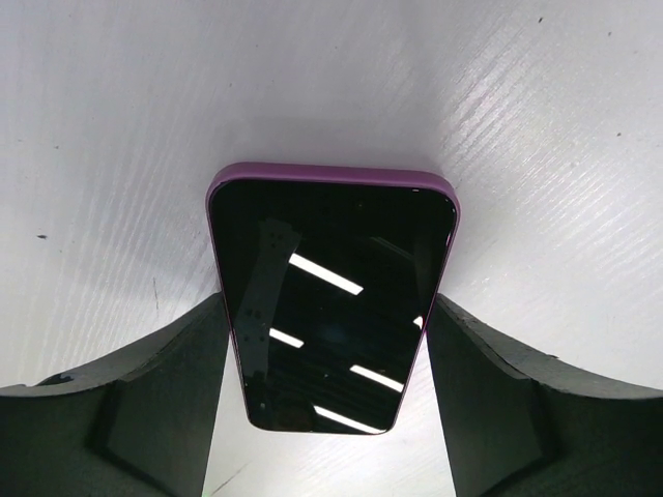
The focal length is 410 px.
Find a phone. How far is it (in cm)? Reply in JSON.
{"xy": [333, 254], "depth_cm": 12.0}
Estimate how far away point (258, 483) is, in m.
0.271
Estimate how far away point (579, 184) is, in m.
0.119
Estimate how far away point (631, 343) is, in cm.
16.9
